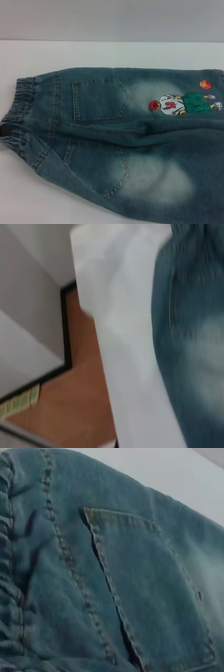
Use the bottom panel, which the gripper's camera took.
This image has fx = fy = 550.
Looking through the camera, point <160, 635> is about 39.6 centimeters away.
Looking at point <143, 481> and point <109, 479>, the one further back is point <143, 481>.
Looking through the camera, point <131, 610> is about 37.9 centimeters away.
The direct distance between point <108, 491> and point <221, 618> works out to 15.7 centimeters.
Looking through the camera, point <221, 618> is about 49.3 centimeters away.
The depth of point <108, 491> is 42.3 centimeters.
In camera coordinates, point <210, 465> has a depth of 69.4 centimeters.
